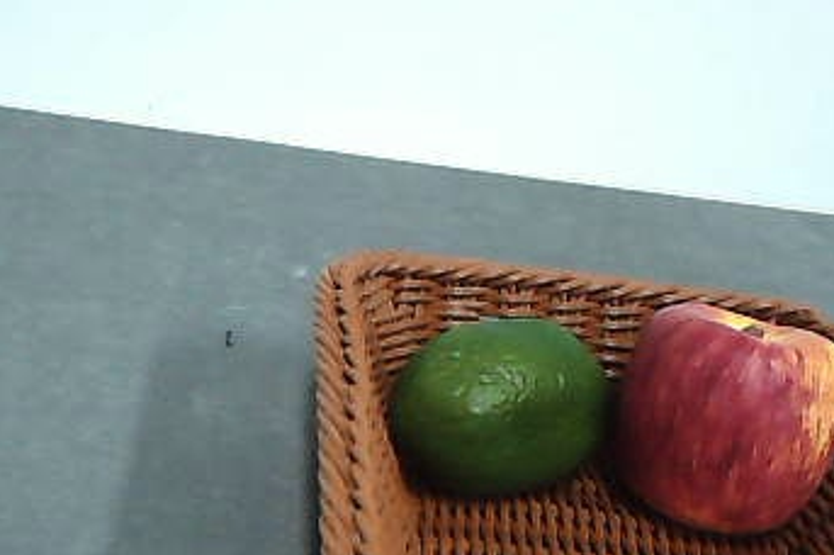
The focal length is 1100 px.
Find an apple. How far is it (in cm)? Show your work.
Location: (735, 402)
Edge pixels: (702, 526), (755, 320)
Apparent span = √((755 - 702)² + (526 - 320)²) = 213 px
True span ≈ 6.7 cm
Distance = focal length · true span / apparent span = 1100 · 6.7 / 213 = 34.6 cm
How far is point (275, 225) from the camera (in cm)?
59.8
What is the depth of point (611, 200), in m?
0.721
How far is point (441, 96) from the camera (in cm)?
70.2
